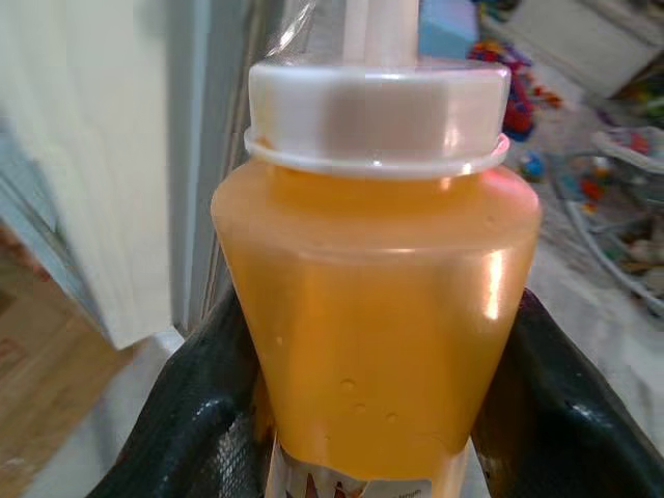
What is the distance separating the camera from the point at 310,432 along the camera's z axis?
2.61 inches

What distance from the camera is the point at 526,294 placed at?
7.0cm

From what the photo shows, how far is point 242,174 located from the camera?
65mm

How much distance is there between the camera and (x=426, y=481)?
0.232ft

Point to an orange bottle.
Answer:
(379,280)

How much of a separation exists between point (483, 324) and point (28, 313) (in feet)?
3.242

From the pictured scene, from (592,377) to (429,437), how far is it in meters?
0.026

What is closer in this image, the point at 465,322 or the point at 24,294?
the point at 465,322

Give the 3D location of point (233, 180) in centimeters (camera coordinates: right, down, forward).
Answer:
(-1.5, -1.0, 6.5)

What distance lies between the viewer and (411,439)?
6.6 centimetres

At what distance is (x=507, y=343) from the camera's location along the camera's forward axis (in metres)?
0.063

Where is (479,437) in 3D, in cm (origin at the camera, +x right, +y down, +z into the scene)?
(2.5, 3.3, 7.2)

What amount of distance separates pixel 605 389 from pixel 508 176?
0.113ft

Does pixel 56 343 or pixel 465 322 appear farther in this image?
pixel 56 343

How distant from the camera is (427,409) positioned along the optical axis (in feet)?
0.208

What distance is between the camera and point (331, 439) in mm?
66

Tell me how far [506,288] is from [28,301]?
3.294 ft
